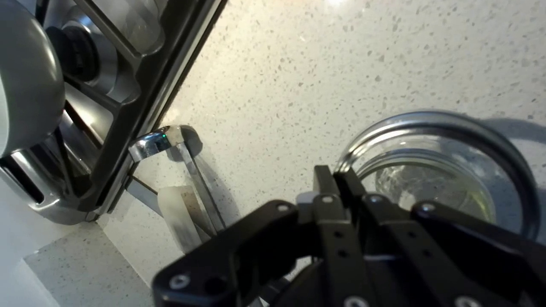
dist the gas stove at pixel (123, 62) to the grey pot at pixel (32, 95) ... 12 centimetres
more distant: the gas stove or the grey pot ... The gas stove
